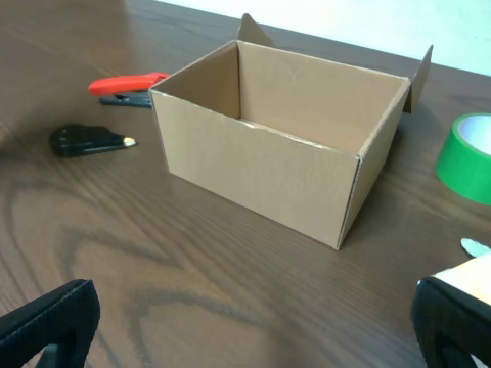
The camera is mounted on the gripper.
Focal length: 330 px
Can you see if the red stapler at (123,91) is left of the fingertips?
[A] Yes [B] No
[A]
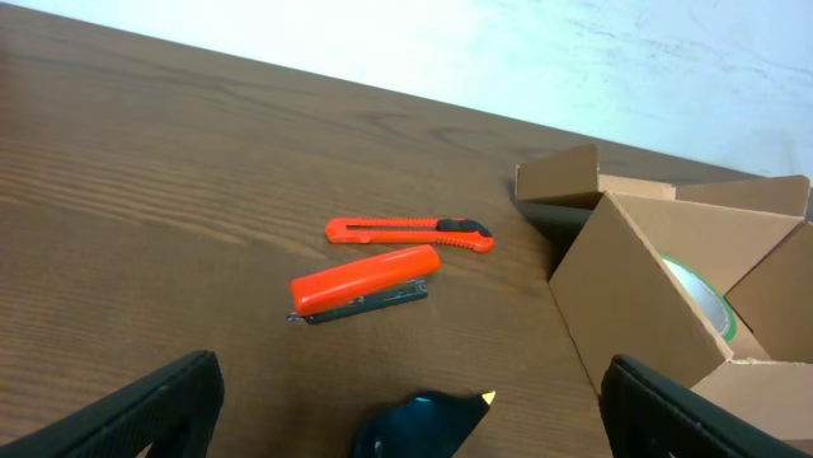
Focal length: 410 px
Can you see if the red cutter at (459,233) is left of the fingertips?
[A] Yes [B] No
[B]
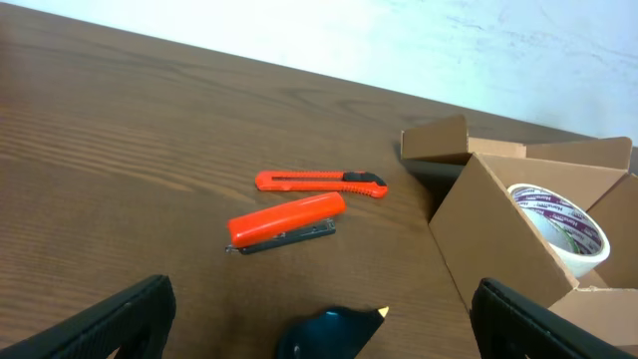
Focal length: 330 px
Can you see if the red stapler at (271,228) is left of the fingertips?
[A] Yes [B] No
[A]
